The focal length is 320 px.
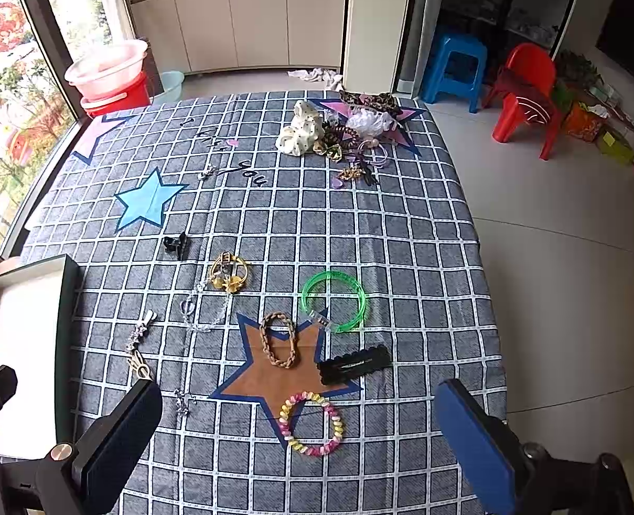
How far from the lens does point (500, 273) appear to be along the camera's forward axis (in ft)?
3.554

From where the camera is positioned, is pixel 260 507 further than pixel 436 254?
No

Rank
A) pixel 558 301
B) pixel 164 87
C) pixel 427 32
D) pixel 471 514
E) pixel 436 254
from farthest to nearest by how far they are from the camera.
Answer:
1. pixel 164 87
2. pixel 427 32
3. pixel 558 301
4. pixel 436 254
5. pixel 471 514

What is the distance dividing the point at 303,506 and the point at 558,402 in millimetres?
1090

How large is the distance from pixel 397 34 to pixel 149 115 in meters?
1.324

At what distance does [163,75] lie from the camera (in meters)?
1.541

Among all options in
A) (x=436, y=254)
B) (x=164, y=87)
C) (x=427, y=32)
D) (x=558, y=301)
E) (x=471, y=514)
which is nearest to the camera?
(x=471, y=514)

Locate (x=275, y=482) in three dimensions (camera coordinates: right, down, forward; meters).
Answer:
(-0.041, 0.236, 0.279)

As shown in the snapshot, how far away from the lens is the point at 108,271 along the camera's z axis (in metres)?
0.397

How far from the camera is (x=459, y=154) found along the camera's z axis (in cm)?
140.5

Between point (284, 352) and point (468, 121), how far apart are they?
1.751m

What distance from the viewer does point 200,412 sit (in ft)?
1.025

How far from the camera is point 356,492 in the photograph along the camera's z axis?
276 millimetres

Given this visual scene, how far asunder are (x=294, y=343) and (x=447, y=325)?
7.65 inches

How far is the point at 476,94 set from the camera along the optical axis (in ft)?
5.014

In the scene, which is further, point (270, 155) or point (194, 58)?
point (194, 58)

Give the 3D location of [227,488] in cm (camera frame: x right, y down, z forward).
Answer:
(-9.3, 24.5, 27.1)

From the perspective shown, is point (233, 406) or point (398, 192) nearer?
point (233, 406)

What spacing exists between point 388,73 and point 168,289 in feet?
5.418

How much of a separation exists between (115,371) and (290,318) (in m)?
0.235

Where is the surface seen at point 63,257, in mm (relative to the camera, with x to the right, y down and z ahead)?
(-375, -11, 373)

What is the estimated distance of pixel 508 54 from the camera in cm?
137.9

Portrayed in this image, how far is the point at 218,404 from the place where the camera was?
12.58 inches
